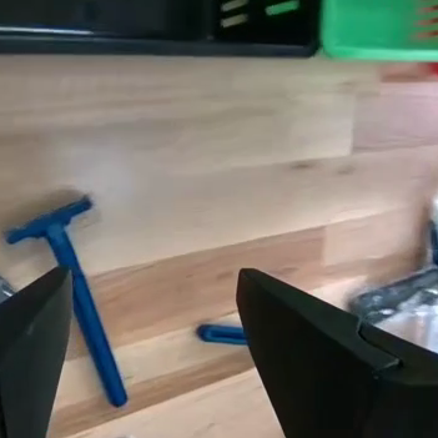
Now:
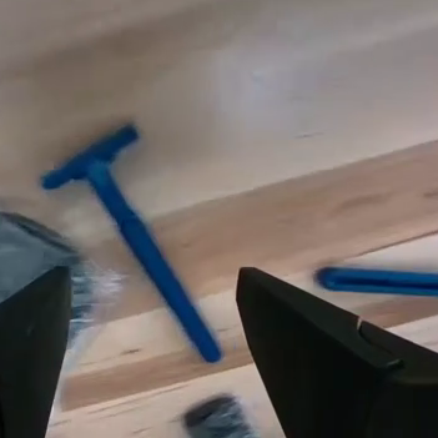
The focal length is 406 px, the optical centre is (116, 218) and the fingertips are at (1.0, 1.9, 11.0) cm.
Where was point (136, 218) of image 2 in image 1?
[82, 275]
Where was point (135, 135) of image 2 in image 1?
[89, 205]
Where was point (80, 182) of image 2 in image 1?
[38, 240]
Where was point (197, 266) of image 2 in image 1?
[116, 320]
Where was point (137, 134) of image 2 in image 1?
[91, 205]
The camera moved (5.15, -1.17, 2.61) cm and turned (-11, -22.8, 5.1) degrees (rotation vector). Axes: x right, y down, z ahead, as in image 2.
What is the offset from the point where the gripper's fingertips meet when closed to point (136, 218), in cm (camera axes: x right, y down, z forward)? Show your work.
Match in image 1: (82, 275)
Lens distortion: small
Without the rotation = (82, 275) rotated by (11, 22.8, -5.1) degrees = (250, 192)
Disparity in x = 250 − 136 = 114 px
Pixels from centre = 250 − 116 = 134 px
Depth = (focal length × move right − pixels from centre × move ahead) / disparity = (406 × 5.15 − 134 × 2.61) / 114 = (2090.9 − 349.74) / 114 = 1741.16 / 114 = 15.3 cm
Right of the camera = (x − centre x) × depth / focal length = (136 − 116) × 15.3 / 406 = 0.8 cm
Down from the camera = (y − centre y) × depth / focal length = (218 − 218) × 15.3 / 406 = 0.0 cm
From the fingertips = (right, down, depth) − fingertips = (0.8, 0.0, 15.3) − (1.0, 1.9, 11.0) = (-0.2, -1.9, 4.3) cm
Would closing now pinch that exact spot? no
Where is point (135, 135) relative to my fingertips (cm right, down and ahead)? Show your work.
Match in image 1: (89, 205)
Lens distortion: small
Without the rotation = (89, 205) rotated by (11, 22.8, -5.1) degrees = (253, 117)
Disparity in x = 253 − 135 = 118 px
Pixels from centre = 253 − 116 = 137 px
Depth = (focal length × move right − pixels from centre × move ahead) / disparity = (406 × 5.15 − 137 × 2.61) / 118 = (2090.9 − 357.57) / 118 = 1733.33 / 118 = 14.7 cm
Right of the camera = (x − centre x) × depth / focal length = (135 − 116) × 14.7 / 406 = 0.7 cm
Down from the camera = (y − centre y) × depth / focal length = (135 − 218) × 14.7 / 406 = -3.0 cm
From the fingertips = (right, down, depth) − fingertips = (0.7, -3.0, 14.7) − (1.0, 1.9, 11.0) = (-0.3, -4.9, 3.7) cm
Would closing now pinch that exact spot? no
